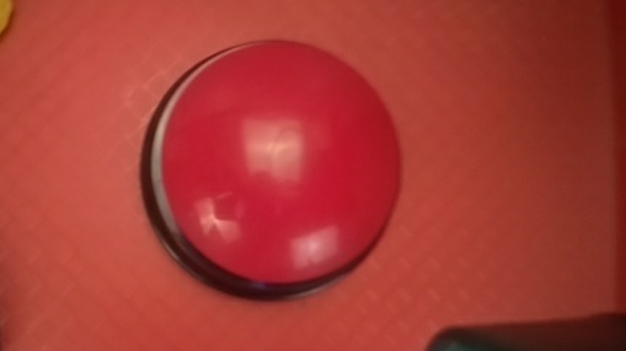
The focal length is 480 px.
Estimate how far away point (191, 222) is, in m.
0.140
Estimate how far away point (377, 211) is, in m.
0.150
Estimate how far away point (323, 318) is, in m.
0.178
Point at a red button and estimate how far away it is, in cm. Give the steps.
Pixel: (272, 168)
Edges: (143, 168), (398, 168)
Span in the image = 398 - 143 = 255 px
Physical span ~ 8.1 cm
Depth = focal length * physical span / span in the image = 480 * 8.1 / 255 = 15.2 cm
